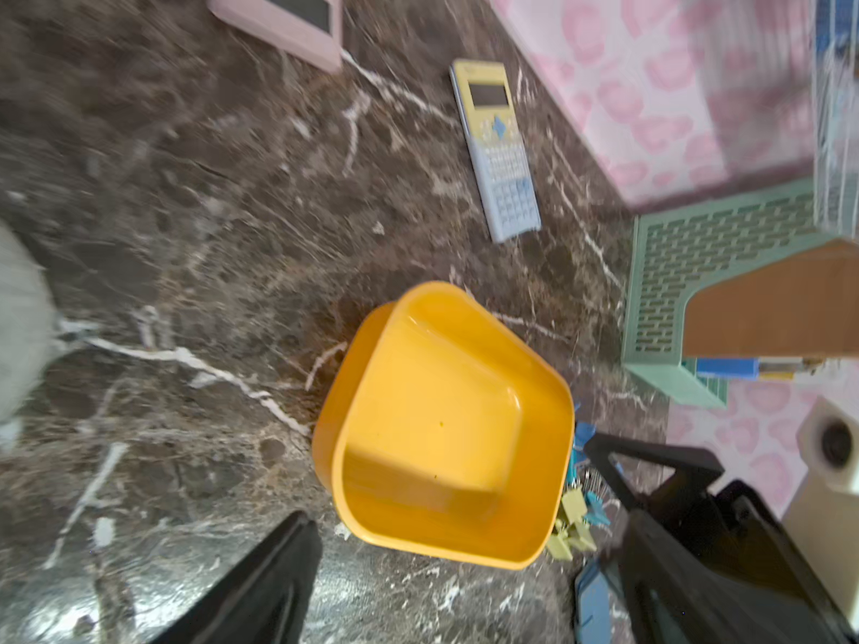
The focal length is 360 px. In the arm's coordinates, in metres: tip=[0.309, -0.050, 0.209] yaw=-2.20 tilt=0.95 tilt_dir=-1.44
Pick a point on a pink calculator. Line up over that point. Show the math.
Pink calculator: at (300, 25)
Spot straight below the gripper: (252, 437)
Gap right in the image ≈ 0.005 m
Gap up in the image ≈ 0.258 m
Image right, in the arm's axes = (cos(yaw), sin(yaw)) = (cos(-2.20), sin(-2.20)) = (-0.589, -0.808)
Image up, in the arm's axes = (-sin(yaw), cos(yaw)) = (0.808, -0.589)
Move = gap right × image right + gap up × image up = 0.005 × (-0.589, -0.808) + 0.258 × (0.808, -0.589) = (0.206, -0.156) m
New position = tip + move = (0.309, -0.050) + (0.206, -0.156) = (0.515, -0.206) m
Length of the move = √(0.206² + (-0.156)²) = 0.258 m
Lined up to begin with (within 0.02 m)? 0.258 ≥ 0.02, so no
